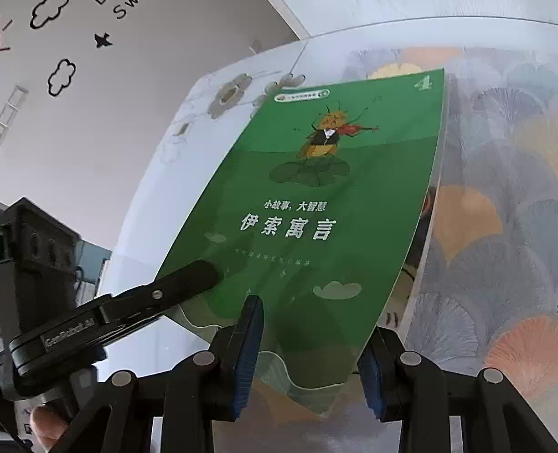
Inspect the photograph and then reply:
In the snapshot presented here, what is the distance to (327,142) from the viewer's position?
0.179 m

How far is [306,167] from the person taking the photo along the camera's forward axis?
0.176 metres

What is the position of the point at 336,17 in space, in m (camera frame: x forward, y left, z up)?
(0.266, -0.063, 0.253)

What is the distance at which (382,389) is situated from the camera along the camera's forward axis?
2.59 inches

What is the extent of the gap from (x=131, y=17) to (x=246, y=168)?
146.2 cm

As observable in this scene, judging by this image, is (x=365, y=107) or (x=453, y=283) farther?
(x=365, y=107)

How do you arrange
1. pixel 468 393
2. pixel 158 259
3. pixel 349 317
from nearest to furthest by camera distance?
pixel 468 393 → pixel 349 317 → pixel 158 259

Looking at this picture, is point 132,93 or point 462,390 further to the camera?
point 132,93

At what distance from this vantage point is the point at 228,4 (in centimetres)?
133.6

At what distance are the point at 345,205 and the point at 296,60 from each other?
0.842 feet

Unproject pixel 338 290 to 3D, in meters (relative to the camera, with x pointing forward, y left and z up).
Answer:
(0.120, -0.026, -0.028)

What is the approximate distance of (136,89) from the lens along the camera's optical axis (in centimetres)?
113.3

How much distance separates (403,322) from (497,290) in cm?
5.3

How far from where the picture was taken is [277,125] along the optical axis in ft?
0.722

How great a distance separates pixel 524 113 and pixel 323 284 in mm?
177

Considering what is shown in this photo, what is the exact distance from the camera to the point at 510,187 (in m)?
0.118

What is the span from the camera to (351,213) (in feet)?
0.460

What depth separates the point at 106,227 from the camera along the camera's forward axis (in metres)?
1.180

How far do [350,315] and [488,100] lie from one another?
0.176m

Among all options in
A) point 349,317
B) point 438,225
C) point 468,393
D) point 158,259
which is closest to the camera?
point 468,393

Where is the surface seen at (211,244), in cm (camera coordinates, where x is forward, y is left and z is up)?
(18.1, 4.5, -1.2)

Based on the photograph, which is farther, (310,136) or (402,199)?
(310,136)

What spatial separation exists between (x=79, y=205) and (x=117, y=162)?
270 millimetres
